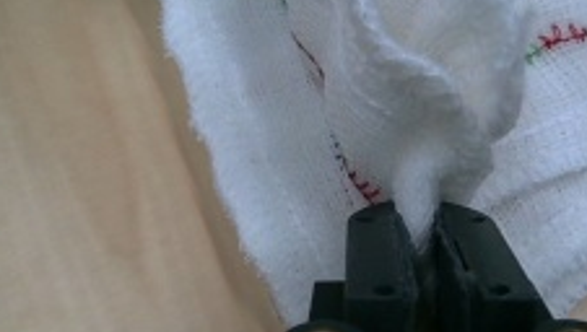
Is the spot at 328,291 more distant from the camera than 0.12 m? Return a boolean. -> False
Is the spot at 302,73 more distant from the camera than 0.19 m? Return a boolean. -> False
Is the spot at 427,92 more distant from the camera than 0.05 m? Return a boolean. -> True
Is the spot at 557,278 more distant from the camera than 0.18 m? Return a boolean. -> False
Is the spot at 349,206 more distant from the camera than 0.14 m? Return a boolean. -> False
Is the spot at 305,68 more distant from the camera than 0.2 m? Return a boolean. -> False
